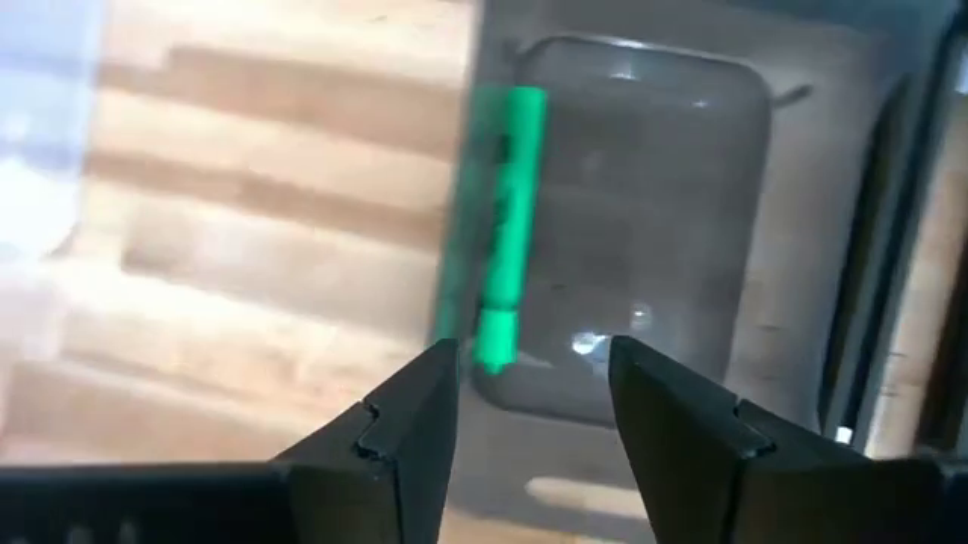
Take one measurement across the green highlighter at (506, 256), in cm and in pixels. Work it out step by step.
Physical size ≈ 12.7 cm
Edges: (492, 374), (528, 86)
Apparent size = √((528 − 492)² + (374 − 86)²) = 290 px
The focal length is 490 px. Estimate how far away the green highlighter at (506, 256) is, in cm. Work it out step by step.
Depth = focal length × physical size ÷ apparent size = 490 × 12.7 ÷ 290 = 21.5 cm
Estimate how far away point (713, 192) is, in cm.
22.3
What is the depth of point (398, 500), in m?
0.062
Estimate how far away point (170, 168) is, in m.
0.230
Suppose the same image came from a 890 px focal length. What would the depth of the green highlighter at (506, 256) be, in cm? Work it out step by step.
Depth = focal length × physical size ÷ apparent size = 890 × 12.7 ÷ 290 = 39.0 cm
